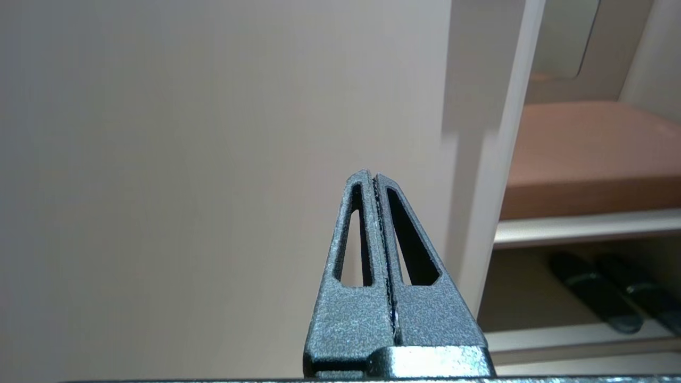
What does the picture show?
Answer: A closed gripper is in front of a plain pale panel, with a brown cushioned seat and a shelf holding dark footwear to the right.
the depth at the surface at (266, 330), in cm?
Answer: It's 56.4 cm away.
So how far away from us is the surface at (503, 92) in this picture, in cm?
Answer: Close to 40.7 cm.
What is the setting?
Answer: It looks like an indoor entryway with a built-in cabinet.
Find the depth of the plain cream door panel at pixel (185, 160). [cm]
Answer: Somewhere near 40.9 cm.
camera to the surface at (661, 197) distance pls
[cm]
Answer: I'd say 67.2 cm.
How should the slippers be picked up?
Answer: Gently, by one edge
